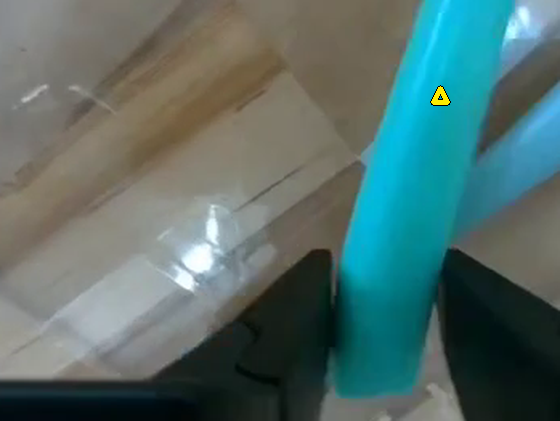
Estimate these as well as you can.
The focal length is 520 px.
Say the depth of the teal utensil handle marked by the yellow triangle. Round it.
approx. 3 inches

